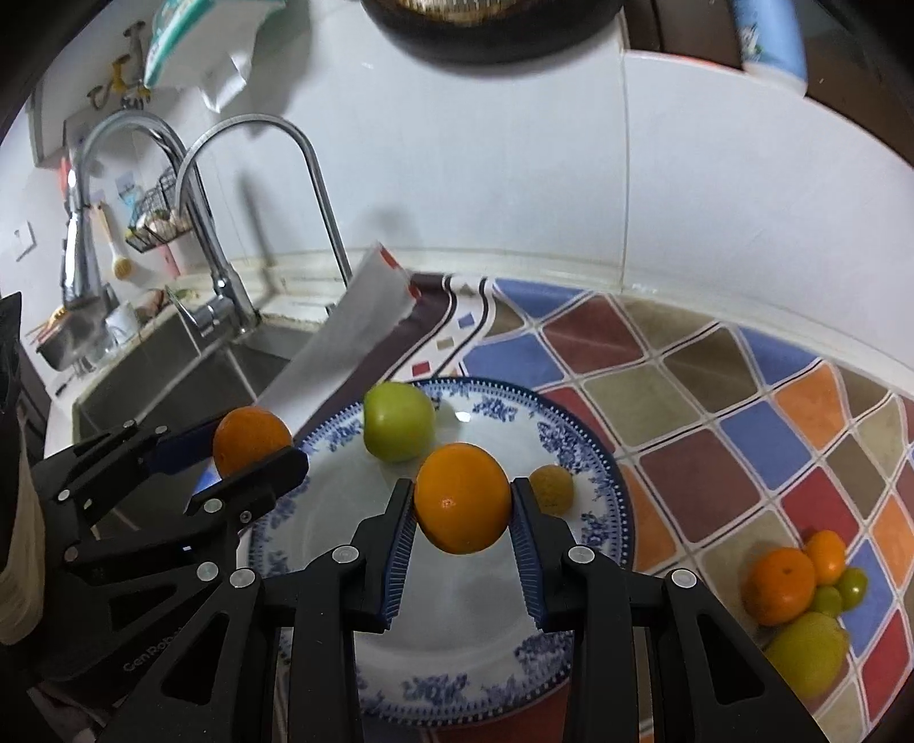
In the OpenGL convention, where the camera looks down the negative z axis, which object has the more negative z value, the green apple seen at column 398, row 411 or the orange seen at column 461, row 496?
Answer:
the green apple
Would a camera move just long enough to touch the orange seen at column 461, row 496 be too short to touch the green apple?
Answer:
yes
